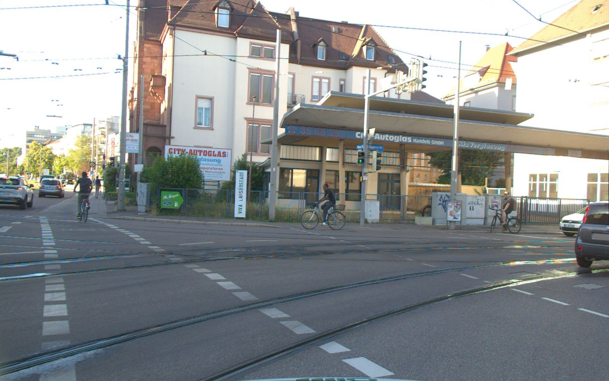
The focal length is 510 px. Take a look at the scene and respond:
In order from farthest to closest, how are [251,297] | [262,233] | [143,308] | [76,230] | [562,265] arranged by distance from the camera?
[262,233]
[76,230]
[562,265]
[251,297]
[143,308]

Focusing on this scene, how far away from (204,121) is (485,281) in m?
34.8

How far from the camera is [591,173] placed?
36.6 meters

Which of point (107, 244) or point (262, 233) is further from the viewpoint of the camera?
point (262, 233)

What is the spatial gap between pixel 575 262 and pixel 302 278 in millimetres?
6819

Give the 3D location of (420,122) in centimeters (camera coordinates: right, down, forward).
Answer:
(537, -301, 2484)

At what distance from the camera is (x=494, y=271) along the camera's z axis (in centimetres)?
1032

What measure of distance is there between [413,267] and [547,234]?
13.5m

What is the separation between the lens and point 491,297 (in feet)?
25.3

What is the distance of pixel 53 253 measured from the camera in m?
10.5

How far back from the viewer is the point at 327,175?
38759 mm

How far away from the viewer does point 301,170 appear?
38.6 metres

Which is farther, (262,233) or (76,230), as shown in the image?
(262,233)

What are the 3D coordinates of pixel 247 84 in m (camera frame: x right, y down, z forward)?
(-5.02, -7.97, 41.77)

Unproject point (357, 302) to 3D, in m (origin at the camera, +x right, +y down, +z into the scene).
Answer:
(0.66, 1.50, 7.01)

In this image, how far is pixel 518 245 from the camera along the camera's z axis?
15855mm

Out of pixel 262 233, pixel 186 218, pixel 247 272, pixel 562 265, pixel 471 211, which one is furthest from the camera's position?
pixel 471 211

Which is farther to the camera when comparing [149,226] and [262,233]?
[149,226]

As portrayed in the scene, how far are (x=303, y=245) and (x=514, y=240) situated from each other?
839 centimetres

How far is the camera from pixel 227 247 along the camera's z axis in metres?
12.8

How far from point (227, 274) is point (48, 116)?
5823 centimetres

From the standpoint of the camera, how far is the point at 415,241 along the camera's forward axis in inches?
632

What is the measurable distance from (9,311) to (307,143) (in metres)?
27.9
